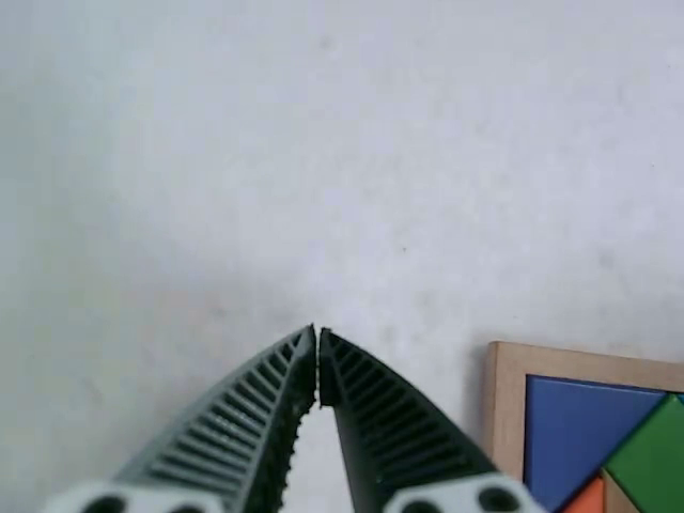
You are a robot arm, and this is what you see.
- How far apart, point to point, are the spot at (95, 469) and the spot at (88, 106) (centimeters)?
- Looks like 11.5 cm.
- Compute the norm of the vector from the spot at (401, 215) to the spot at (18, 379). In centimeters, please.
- Roughly 13.1 cm.
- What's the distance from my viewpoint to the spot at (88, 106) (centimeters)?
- Approximately 16.3 cm.
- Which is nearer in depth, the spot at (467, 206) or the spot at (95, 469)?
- Pretty sure it's the spot at (95, 469).
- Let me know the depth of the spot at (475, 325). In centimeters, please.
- The depth is 16.1 cm.
